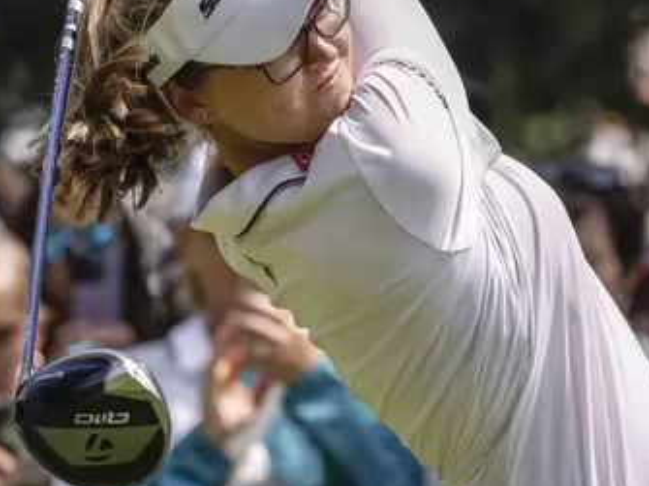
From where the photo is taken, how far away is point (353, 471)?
35.1 feet

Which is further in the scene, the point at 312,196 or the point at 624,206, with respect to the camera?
the point at 624,206

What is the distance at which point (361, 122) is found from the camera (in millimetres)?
7228

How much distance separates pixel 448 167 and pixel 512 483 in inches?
27.9

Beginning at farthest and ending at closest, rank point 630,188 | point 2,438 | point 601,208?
1. point 630,188
2. point 601,208
3. point 2,438

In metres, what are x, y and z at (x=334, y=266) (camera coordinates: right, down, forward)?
(0.01, 0.03, 7.34)

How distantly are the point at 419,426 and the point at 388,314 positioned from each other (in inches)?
14.8

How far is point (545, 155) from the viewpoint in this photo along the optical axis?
22.0 m

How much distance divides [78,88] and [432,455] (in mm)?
762

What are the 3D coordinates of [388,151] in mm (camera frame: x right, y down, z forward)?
(86, -123, 7143)

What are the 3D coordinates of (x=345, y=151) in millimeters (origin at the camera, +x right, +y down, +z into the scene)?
(29, -124, 7201)

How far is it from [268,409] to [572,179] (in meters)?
3.51

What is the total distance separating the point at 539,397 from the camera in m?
7.64

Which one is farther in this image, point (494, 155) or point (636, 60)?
point (636, 60)

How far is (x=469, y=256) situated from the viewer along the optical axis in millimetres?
7379

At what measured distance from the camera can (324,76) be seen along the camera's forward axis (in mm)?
7382

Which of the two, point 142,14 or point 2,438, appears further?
point 2,438

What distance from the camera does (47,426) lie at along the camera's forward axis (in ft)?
23.5

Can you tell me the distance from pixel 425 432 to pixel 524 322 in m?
0.31

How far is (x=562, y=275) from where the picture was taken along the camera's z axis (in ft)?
25.3

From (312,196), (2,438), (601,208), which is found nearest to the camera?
(312,196)

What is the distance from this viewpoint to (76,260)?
507 inches

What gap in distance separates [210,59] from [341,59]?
248mm
